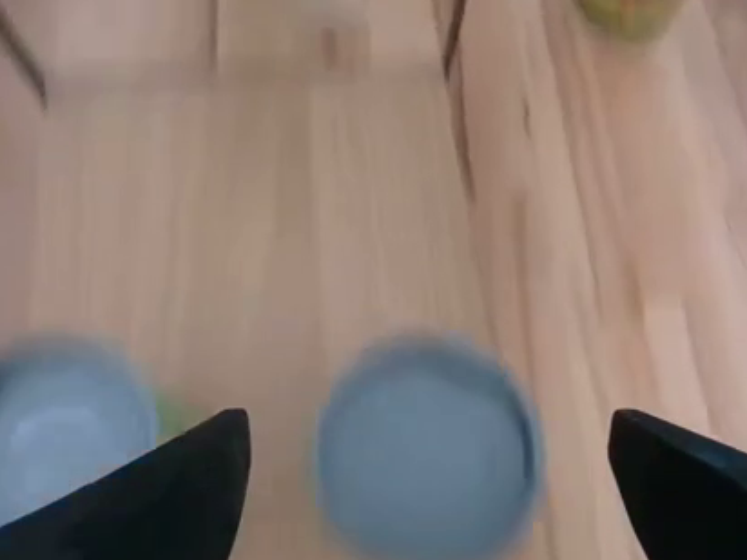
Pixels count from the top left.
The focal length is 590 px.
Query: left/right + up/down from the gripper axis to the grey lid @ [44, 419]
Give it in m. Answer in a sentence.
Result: To center the grey lid @ [44, 419] on the tool axis, the gripper moves 0.104 m to the left and 0.024 m down.
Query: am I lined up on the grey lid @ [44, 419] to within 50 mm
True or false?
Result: False.
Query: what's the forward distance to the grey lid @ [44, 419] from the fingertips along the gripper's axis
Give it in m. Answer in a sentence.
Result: Depth-wise, along the approach, the grey lid @ [44, 419] lies in front of the fingers by 0.046 m.
